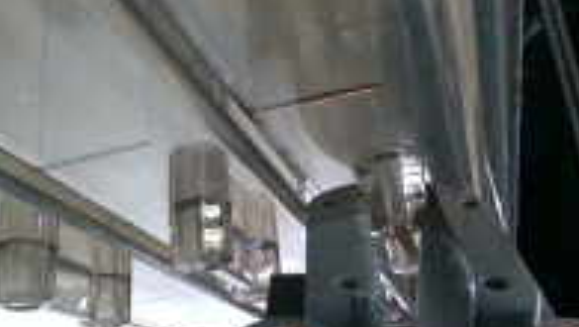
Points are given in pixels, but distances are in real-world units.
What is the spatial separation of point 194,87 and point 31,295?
50mm

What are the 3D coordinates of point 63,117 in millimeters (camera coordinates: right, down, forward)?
(-23, -5, 69)

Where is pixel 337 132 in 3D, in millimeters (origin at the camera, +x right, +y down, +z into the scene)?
(6, -4, 76)

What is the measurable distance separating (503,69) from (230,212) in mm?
43

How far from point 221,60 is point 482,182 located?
49 millimetres

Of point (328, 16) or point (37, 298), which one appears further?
point (37, 298)

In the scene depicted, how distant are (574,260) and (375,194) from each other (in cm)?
116.2

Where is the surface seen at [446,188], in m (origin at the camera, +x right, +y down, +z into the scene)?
(0.023, 0.004, 0.094)

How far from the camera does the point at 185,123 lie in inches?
2.80

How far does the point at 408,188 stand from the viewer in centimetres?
8.4

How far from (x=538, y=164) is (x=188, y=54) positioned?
1263 mm

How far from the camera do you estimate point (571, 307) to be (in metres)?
1.087

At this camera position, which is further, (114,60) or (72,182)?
(72,182)

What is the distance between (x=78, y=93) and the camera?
0.213ft

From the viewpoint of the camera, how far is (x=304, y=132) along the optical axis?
7.6cm

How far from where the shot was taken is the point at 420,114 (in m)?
0.074

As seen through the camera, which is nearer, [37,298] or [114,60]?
[114,60]

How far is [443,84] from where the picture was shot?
68 mm

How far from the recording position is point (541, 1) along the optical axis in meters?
1.321

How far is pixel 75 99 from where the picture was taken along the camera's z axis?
0.066 m
